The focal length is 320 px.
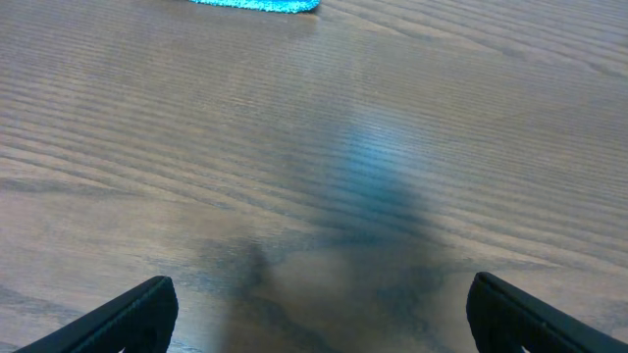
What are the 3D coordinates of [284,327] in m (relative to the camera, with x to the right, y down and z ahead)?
(-0.016, 0.075, 0.159)

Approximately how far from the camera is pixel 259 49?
245mm

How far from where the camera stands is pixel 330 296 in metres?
0.168

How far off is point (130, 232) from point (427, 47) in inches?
10.09

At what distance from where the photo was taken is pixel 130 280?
16.2 centimetres

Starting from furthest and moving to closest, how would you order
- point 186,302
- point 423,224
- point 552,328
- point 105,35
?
point 105,35 → point 423,224 → point 186,302 → point 552,328

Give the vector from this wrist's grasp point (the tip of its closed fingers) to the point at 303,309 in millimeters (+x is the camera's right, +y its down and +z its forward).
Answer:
(-6, 34, 69)

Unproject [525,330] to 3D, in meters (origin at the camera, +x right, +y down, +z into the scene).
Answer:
(0.041, 0.030, 0.062)

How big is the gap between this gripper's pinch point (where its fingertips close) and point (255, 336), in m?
0.081

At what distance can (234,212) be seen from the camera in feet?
0.604

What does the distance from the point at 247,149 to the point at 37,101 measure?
5.54 inches

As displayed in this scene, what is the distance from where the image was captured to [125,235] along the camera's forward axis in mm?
172

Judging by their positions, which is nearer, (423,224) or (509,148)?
(423,224)

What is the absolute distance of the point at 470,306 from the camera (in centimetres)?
8.4

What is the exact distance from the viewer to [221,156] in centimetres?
20.0

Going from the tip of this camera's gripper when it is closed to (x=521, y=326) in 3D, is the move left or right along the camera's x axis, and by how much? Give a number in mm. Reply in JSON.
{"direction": "right", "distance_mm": 42}

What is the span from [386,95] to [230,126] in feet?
0.377

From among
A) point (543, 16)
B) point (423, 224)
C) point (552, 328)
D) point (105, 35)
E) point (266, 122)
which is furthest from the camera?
point (543, 16)

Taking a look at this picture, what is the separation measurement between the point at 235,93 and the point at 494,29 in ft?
0.780

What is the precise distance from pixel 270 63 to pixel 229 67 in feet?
0.100

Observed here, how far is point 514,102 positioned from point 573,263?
0.124m

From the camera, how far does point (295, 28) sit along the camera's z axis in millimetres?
261

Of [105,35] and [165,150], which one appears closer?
[165,150]

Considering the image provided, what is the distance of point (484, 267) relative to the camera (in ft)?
0.602

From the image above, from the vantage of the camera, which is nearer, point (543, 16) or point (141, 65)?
point (141, 65)

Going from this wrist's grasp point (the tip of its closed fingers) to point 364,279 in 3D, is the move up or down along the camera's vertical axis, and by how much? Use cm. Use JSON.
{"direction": "down", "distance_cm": 2.2}

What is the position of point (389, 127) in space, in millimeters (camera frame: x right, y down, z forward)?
(51, -34, 223)
